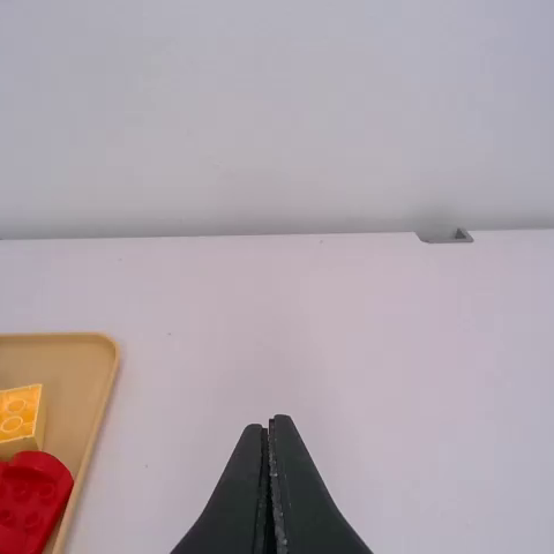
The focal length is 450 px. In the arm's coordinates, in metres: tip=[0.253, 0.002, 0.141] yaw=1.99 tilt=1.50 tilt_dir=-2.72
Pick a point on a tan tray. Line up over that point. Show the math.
Tan tray: at (67, 367)
Spot straight below the gripper: below the image
Offset right in the image ≈ -0.162 m
Offset up in the image ≈ 0.217 m
Image right, in the arm's axes = (cos(yaw), sin(yaw)) = (cos(1.99), sin(1.99)) = (-0.407, 0.913)
Image up, in the arm's axes = (-sin(yaw), cos(yaw)) = (-0.913, -0.407)
Move = offset right * image right + offset up * image up = -0.162 * (-0.407, 0.913) + 0.217 * (-0.913, -0.407) = (-0.132, -0.236) m
Target = tip + move = (0.253, 0.002) + (-0.132, -0.236) = (0.121, -0.234) m
Length of the move = sqrt((-0.132)^2 + (-0.236)^2) = 0.270 m
Already lined up (within 0.02 m)? 0.270 >= 0.02, so no
